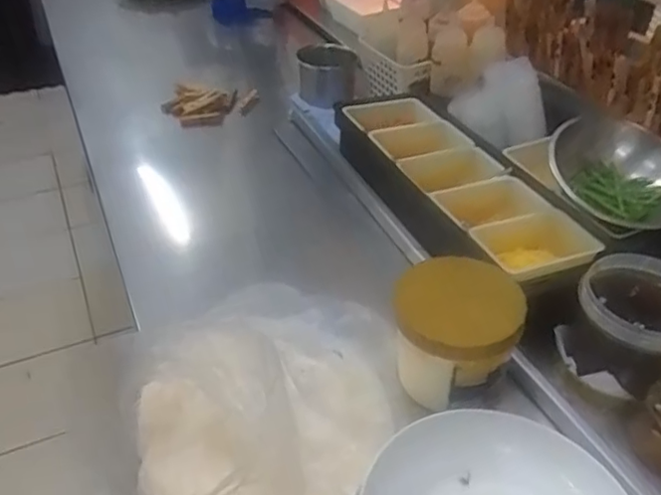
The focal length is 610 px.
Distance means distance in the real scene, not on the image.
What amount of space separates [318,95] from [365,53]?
0.393 ft

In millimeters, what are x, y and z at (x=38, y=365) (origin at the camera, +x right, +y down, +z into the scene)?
(-821, 331, 1722)

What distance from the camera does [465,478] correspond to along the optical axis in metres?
0.549

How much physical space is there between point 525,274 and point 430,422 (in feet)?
0.695

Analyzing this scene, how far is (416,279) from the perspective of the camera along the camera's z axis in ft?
1.936

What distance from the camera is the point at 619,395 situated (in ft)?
2.052

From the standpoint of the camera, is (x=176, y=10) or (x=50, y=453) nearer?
(x=50, y=453)

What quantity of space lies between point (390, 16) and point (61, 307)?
1324 mm

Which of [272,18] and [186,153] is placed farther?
[272,18]

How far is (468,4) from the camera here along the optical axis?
3.409ft

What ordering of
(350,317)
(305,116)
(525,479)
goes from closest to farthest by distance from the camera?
(525,479)
(350,317)
(305,116)

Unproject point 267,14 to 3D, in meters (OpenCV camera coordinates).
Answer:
(-0.170, -0.627, 1.648)

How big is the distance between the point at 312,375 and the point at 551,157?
406mm

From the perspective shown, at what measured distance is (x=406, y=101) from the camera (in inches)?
38.97

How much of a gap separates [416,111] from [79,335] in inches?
51.10

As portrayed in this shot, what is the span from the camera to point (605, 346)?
63.1 centimetres

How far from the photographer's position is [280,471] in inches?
20.44

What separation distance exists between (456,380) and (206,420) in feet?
0.793

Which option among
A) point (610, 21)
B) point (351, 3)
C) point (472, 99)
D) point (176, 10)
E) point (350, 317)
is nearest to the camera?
point (350, 317)

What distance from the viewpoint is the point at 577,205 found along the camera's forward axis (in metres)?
0.746

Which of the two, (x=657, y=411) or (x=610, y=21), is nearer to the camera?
(x=657, y=411)

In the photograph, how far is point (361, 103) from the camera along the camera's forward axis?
974mm

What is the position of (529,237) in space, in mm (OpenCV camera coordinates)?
(256, -13, 791)
